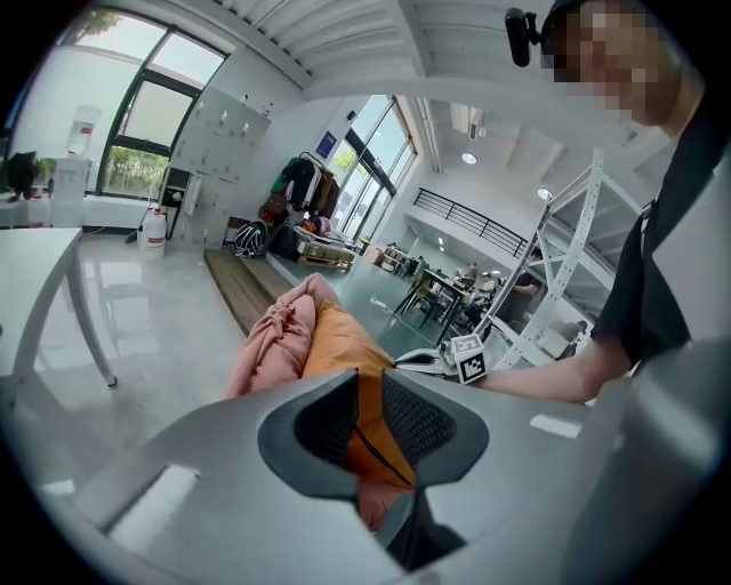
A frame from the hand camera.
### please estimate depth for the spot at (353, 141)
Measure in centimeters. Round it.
322 centimeters

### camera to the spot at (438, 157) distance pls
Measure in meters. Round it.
5.26 meters

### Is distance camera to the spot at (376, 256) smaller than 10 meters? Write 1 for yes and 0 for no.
1

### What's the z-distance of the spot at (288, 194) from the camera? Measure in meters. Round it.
2.30 meters

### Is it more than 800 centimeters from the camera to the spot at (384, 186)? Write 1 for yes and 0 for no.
0

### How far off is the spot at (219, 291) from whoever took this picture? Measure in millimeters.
1378 millimeters

